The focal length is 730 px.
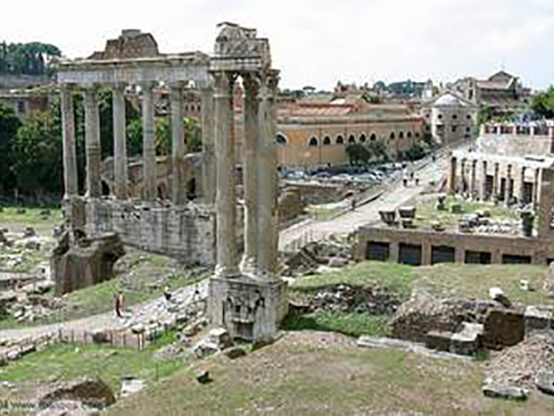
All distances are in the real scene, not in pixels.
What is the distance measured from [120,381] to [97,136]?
72.9ft

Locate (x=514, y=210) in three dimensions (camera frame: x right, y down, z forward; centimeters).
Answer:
(1386, 13, 4248)

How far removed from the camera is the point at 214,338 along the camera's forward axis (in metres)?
20.5

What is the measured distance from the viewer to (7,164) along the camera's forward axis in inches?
2627

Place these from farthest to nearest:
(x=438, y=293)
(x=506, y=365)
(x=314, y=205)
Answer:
(x=314, y=205)
(x=438, y=293)
(x=506, y=365)

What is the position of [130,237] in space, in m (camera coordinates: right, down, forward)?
(-7.52, 1.49, 37.37)

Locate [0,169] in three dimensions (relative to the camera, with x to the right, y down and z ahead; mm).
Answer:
(-25532, -3583, 67109)

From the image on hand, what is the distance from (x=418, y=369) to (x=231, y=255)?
24.8ft

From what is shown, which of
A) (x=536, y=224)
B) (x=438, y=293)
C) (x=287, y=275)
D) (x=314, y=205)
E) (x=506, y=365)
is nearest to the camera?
(x=506, y=365)

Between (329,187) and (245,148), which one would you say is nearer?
(245,148)

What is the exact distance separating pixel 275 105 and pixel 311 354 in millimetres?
7690

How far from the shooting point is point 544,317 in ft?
56.2

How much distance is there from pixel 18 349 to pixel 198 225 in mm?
12557

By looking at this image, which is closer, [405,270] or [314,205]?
[405,270]

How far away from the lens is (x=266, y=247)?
70.3ft

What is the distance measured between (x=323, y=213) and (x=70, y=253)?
62.9 ft

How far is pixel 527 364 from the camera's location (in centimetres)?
1561

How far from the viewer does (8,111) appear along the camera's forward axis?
68.7 m

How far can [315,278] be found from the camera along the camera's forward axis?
24.1 meters

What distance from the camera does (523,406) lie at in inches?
547

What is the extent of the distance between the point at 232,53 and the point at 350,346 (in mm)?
9029

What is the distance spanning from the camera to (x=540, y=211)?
3301 centimetres

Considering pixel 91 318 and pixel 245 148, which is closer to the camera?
pixel 245 148
